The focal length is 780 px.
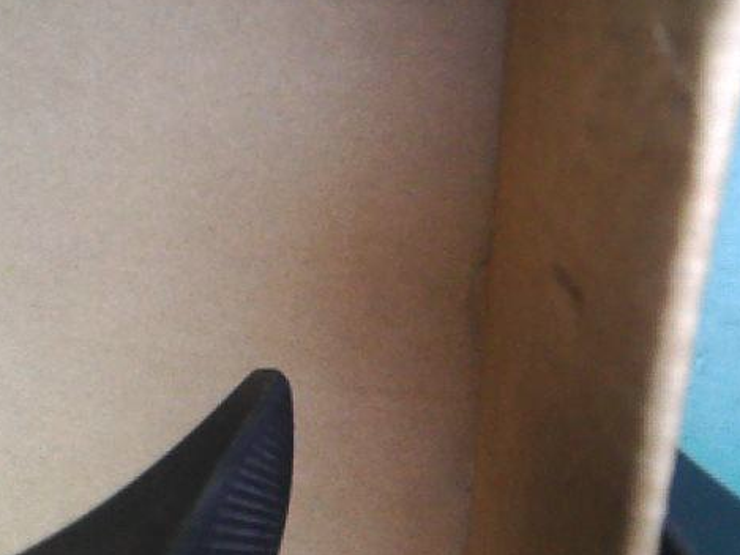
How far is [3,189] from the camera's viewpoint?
17.5cm

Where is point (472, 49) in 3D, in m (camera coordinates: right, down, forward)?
(0.021, -0.047, 0.157)

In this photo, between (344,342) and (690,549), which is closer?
(690,549)

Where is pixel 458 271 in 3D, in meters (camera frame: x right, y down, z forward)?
(0.019, -0.001, 0.169)

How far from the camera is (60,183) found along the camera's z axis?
174 mm

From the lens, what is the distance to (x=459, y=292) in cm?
17.0

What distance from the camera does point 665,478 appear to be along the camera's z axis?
0.086 metres

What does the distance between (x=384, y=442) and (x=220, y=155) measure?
74mm

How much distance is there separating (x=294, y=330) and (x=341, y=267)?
0.018 m

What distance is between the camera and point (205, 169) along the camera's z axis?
169mm

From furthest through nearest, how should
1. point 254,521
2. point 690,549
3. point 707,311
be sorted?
point 707,311
point 254,521
point 690,549

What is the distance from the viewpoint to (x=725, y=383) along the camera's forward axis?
6.74 inches

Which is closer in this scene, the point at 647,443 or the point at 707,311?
the point at 647,443

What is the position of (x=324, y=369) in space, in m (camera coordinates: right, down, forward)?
(-0.010, 0.021, 0.179)

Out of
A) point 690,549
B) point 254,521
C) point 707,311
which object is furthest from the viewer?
point 707,311

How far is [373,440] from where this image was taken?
7.17 inches

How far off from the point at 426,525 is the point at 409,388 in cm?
3.4

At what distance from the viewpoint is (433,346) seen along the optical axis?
0.572 feet

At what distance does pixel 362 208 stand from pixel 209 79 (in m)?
0.042

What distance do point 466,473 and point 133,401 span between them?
78 mm

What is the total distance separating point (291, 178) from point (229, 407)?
0.238ft

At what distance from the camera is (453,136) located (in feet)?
0.531

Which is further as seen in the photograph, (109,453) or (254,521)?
(109,453)
